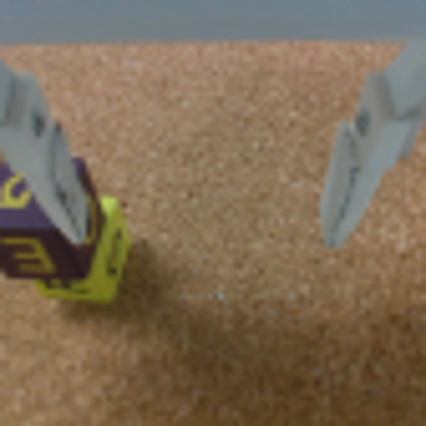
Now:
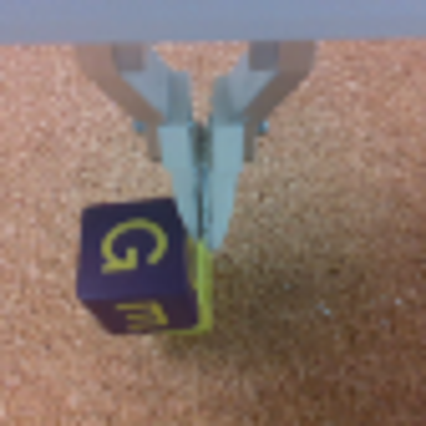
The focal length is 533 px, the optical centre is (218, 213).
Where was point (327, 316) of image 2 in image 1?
[221, 301]
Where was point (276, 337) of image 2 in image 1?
[170, 313]
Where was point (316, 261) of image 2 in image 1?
[224, 253]
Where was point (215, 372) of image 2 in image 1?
[106, 337]
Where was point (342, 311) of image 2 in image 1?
[236, 298]
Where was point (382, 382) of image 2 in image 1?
[257, 363]
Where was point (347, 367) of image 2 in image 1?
[228, 346]
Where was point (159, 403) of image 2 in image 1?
[49, 358]
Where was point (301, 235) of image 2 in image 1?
[216, 231]
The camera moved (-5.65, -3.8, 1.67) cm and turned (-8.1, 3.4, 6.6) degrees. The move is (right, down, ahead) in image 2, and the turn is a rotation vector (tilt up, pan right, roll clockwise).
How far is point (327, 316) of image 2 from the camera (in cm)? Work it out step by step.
In image 1: (221, 301)
Lens distortion: small
Corrected for the turn = (221, 301) rotated by (8.1, -3.4, -6.6) degrees = (195, 226)
Disparity in x = 195 - 327 = -132 px
Pixels from centre = 195 - 218 = -23 px
Depth = (focal length × move right - pixels from centre × move ahead) / disparity = (533 × (-5.65) - (-23) × 1.67) / (-132) = (-3011.45 - (-38.41)) / (-132) = -2973.04 / (-132) = 22.5 cm
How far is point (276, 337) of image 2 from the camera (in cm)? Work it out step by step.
In image 1: (170, 313)
Lens distortion: small
Corrected for the turn = (170, 313) rotated by (8.1, -3.4, -6.6) degrees = (146, 244)
Disparity in x = 146 - 276 = -130 px
Pixels from centre = 146 - 218 = -72 px
Depth = (focal length × move right - pixels from centre × move ahead) / disparity = (533 × (-5.65) - (-72) × 1.67) / (-130) = (-3011.45 - (-120.24)) / (-130) = -2891.21 / (-130) = 22.2 cm
